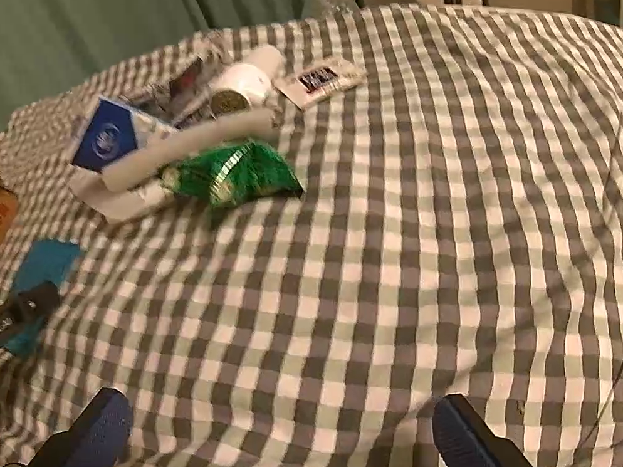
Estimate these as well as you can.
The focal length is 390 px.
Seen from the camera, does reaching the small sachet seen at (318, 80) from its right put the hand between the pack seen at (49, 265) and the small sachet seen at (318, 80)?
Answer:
no
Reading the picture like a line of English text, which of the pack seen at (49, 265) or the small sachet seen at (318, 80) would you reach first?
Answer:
the pack
